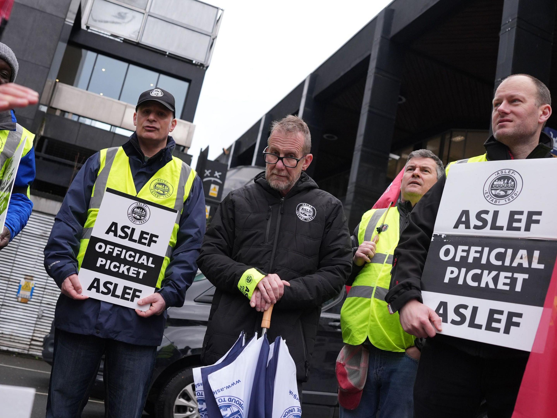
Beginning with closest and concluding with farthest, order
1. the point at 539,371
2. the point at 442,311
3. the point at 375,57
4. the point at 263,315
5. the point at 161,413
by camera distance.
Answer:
the point at 539,371 → the point at 442,311 → the point at 263,315 → the point at 161,413 → the point at 375,57

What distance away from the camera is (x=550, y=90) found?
535 inches

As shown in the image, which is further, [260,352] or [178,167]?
[178,167]

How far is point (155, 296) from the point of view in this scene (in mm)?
2617

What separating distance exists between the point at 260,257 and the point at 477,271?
1084 mm

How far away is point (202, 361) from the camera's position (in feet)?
8.40

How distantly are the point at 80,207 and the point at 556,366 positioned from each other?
2.23 m

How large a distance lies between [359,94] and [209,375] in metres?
14.6

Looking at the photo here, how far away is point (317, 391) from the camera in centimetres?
469

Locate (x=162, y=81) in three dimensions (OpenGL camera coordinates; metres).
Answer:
(-5.05, 5.55, -22.67)

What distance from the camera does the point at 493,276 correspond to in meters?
1.96

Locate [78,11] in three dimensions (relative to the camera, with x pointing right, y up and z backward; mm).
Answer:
(-7778, 7673, -20332)

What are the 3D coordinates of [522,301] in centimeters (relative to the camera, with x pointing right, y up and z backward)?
(88, -33, -186)

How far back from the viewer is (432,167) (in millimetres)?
3414

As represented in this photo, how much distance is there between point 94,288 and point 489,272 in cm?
181

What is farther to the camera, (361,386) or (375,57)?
(375,57)

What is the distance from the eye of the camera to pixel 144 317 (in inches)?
102

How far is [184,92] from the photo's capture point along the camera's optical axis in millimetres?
22902

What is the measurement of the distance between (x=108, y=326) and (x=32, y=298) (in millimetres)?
8347

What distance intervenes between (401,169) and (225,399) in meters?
18.0

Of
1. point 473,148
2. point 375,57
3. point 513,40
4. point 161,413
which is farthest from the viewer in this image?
point 473,148

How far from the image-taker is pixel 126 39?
22073 mm

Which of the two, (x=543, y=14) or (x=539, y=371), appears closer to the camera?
(x=539, y=371)
